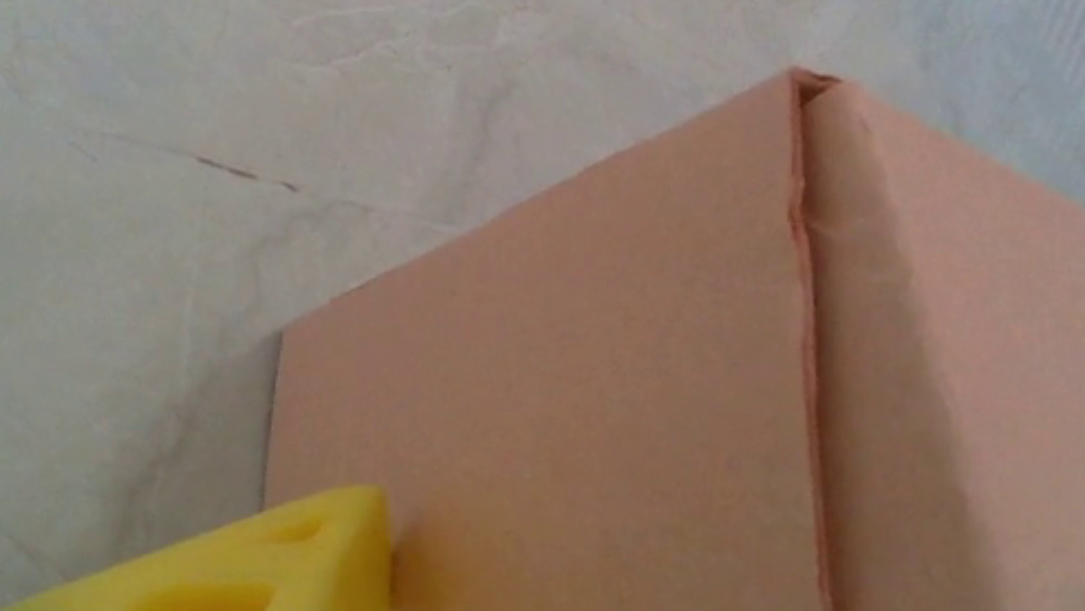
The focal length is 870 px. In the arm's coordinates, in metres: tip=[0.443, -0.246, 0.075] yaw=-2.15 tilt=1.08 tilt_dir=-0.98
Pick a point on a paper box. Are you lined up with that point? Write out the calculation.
Paper box: at (680, 431)
Where the gripper would land if lowered vertically: (526, 531)
Error right in the image ≈ -0.009 m, after correcting for the viewing angle (in raw pixels, the point is right of the landing spot)
Error up in the image ≈ 0.003 m
Image right, in the arm's axes = (cos(yaw), sin(yaw)) = (cos(-2.15), sin(-2.15)) = (-0.547, -0.837)
Image up, in the arm's axes = (-sin(yaw), cos(yaw)) = (0.837, -0.547)
Move = error right × image right + error up × image up = -0.009 × (-0.547, -0.837) + 0.003 × (0.837, -0.547) = (0.007, 0.006) m
Goal = tip + move = (0.443, -0.246) + (0.007, 0.006) = (0.450, -0.240) m
Length of the move = √(0.007² + 0.006²) = 0.009 m
Lined up (within 0.02 m)? 0.009 < 0.02, so yes
